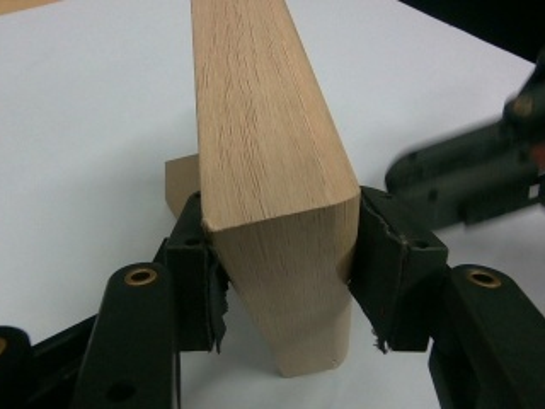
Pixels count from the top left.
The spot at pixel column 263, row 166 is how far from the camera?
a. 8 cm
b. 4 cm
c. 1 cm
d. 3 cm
a.
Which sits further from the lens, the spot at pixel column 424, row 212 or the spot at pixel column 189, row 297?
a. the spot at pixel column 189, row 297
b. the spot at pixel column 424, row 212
b.
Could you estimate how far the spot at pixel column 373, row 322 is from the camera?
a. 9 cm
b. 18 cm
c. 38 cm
a.
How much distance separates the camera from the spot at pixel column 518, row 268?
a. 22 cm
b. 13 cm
a.
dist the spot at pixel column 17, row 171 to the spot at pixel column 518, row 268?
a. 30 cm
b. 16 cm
a.
